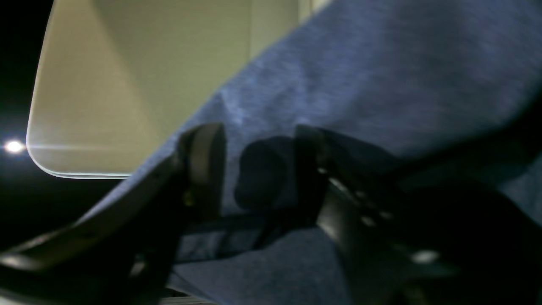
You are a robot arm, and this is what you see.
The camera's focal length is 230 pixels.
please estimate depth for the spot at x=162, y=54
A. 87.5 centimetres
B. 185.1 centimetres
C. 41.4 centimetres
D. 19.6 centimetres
C
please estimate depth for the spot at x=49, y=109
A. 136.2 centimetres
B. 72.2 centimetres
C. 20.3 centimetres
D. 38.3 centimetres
D
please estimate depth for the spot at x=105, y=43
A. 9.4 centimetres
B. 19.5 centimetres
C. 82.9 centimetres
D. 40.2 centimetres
D
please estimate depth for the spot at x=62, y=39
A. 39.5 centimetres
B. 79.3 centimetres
A
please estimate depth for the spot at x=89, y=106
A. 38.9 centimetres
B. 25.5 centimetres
A
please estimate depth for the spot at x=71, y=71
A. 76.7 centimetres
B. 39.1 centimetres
B
